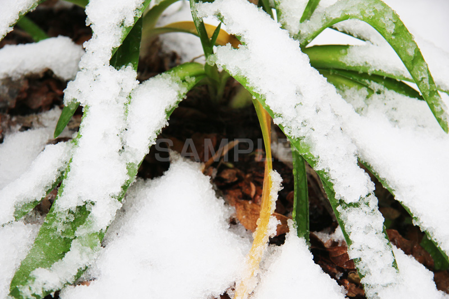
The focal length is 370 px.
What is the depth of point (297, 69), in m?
0.28
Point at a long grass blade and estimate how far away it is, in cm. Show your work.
Location: (327, 186)
Opposite edges: (238, 75), (398, 270)
Size in the image = √((398 - 238)² + (270 - 75)²) = 252 px
Physical size ≈ 19.3 cm
Distance from the camera = focal length × physical size / size in the image = 370 × 19.3 / 252 = 28.3 cm
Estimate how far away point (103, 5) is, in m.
0.29
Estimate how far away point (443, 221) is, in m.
0.29
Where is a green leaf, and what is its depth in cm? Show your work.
Location: (72, 221)
Opposite edges: (15, 297), (200, 64)
Size in the image = √((200 - 15)² + (297 - 64)²) = 298 px
Physical size ≈ 21.7 cm
Distance from the camera = focal length × physical size / size in the image = 370 × 21.7 / 298 = 26.9 cm
